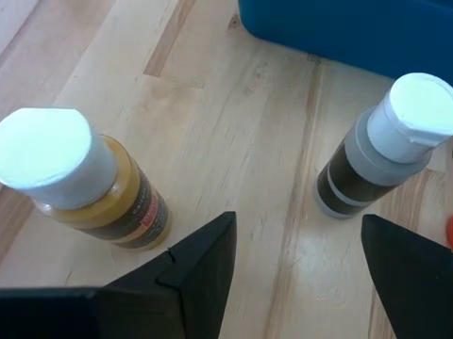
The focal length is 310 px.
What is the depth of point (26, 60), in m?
0.206
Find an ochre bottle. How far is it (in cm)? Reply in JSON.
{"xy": [67, 165], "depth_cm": 8.2}
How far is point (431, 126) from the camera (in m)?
0.098
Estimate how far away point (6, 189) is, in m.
0.174
